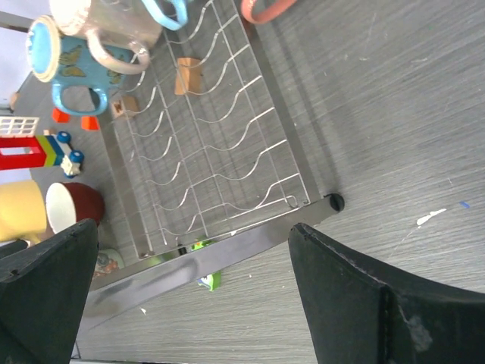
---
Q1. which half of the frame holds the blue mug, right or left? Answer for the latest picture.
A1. left

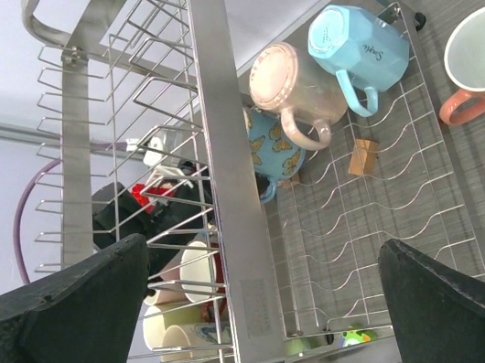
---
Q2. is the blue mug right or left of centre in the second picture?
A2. right

